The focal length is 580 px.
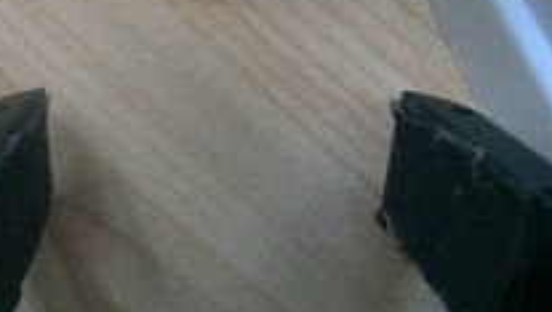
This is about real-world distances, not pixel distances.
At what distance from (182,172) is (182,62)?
0.025 metres

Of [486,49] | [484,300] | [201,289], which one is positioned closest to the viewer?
[484,300]

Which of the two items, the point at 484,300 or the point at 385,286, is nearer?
the point at 484,300

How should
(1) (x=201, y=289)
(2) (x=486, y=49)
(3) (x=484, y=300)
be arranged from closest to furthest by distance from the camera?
(3) (x=484, y=300) < (1) (x=201, y=289) < (2) (x=486, y=49)

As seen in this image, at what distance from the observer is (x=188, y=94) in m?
0.117

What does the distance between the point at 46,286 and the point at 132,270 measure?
0.015 m

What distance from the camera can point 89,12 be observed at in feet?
0.398

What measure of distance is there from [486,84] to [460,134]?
0.046 meters

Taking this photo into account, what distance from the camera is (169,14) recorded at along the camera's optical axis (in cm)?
12.5

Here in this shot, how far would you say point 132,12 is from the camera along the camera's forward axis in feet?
0.404

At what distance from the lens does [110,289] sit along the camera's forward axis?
9.8 centimetres

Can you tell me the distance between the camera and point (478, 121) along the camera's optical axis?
3.44 inches

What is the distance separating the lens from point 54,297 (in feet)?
0.314

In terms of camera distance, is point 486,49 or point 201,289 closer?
point 201,289

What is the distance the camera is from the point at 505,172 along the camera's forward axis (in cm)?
7.5

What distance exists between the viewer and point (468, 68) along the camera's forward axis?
0.423 ft

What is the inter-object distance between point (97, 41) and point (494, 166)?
0.265ft

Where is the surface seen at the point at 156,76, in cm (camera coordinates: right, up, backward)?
(-2.5, 1.7, -11.7)

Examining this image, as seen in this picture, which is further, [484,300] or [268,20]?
[268,20]

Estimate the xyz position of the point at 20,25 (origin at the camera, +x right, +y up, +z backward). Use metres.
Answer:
(-0.055, 0.028, -0.117)

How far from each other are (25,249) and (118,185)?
3.1cm

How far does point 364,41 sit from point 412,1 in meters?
0.017

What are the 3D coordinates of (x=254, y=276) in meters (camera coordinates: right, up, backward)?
(-0.004, -0.021, -0.104)
